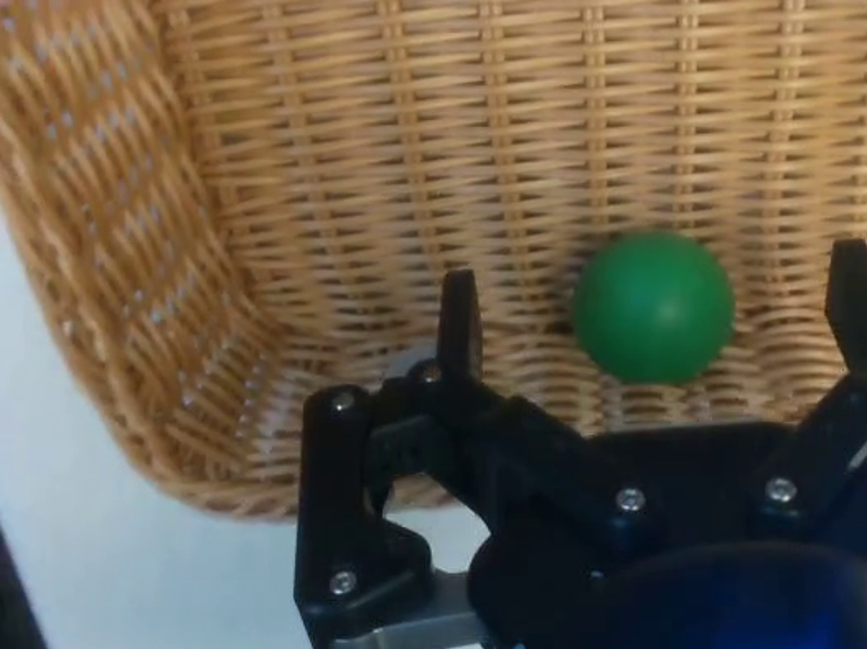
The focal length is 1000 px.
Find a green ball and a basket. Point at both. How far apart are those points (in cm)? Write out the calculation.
Green ball: at (653, 295), depth: about 26.0 cm
Basket: at (248, 182), depth: about 28.5 cm
Difference in the image plane: about 11.7 cm
Depth difference = 28.5 - 26.0 = 2.5 cm
Straight-line distance = sqrt(difference in the image plane^2 + depth difference^2) = sqrt(11.7^2 + 2.5^2) = 12.0 cm
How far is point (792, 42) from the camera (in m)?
0.261
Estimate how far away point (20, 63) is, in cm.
22.4
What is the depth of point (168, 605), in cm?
39.4
